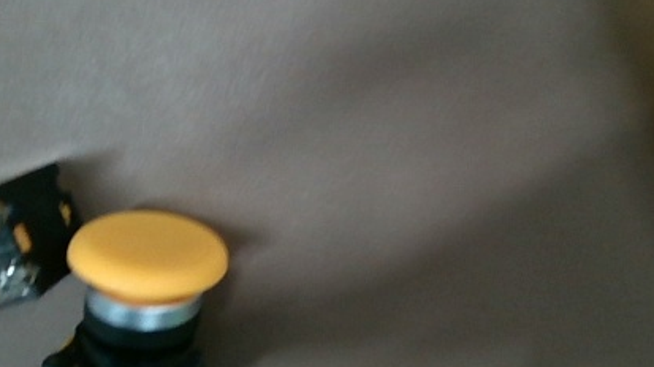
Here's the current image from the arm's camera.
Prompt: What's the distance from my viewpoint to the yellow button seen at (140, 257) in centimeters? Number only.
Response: 14.6

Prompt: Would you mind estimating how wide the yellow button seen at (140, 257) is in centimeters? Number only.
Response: 3.8

